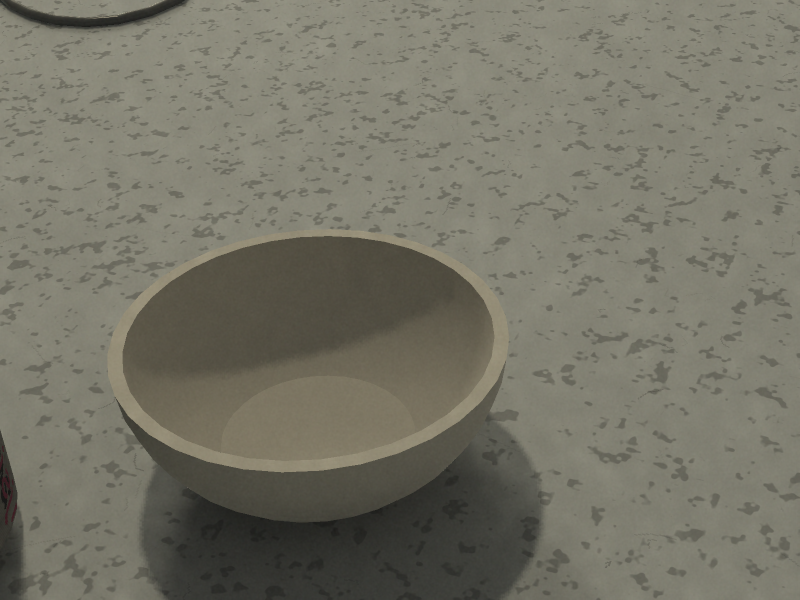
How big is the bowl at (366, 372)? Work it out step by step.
Physical span ≈ 7.7 cm
Endpoints: (111, 384), (504, 367)
Span in the image = √((504 - 111)² + (384 - 367)²) = 393 px
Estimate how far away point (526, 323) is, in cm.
31.2
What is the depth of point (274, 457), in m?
0.269
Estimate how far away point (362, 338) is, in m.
0.293
